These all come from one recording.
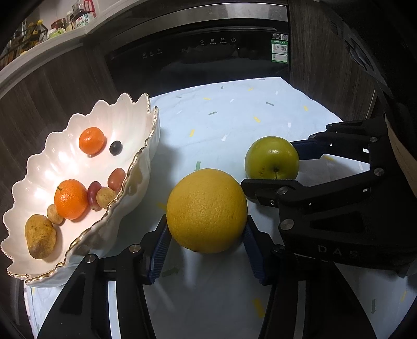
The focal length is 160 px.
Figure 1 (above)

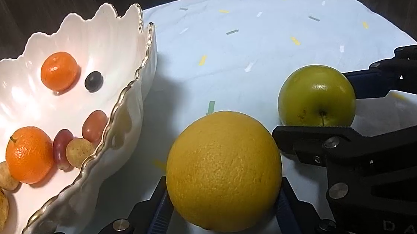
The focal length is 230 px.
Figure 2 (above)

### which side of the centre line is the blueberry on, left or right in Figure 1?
left

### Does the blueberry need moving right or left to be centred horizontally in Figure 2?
right

